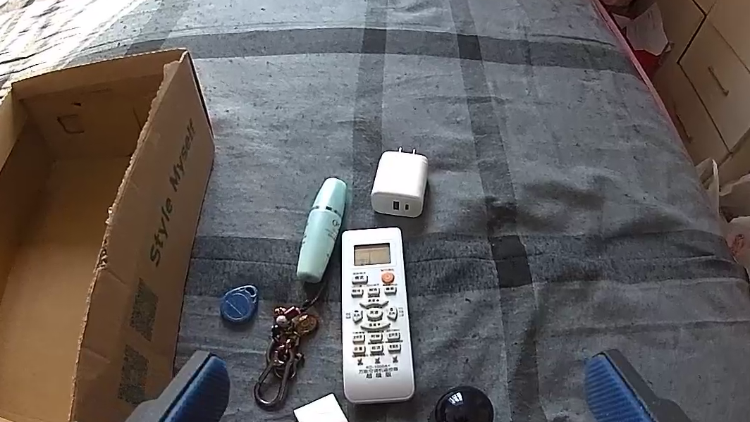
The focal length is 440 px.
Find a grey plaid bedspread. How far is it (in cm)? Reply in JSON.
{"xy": [346, 31], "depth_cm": 49.5}
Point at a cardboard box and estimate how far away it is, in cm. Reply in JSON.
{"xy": [84, 180], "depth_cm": 34.5}
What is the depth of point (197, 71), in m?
0.439
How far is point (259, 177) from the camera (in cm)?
36.9
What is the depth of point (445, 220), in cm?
36.0
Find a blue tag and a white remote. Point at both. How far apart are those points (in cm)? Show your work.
Blue tag: at (240, 304), depth ≈ 30.4 cm
White remote: at (373, 330), depth ≈ 29.4 cm
Difference in the image plane ≈ 10.2 cm
Depth difference = 30.4 − 29.4 = 1.0 cm
Total distance = √(difference in the image plane² + depth difference²) = √(10.2² + 1.0²) = 10.2 cm
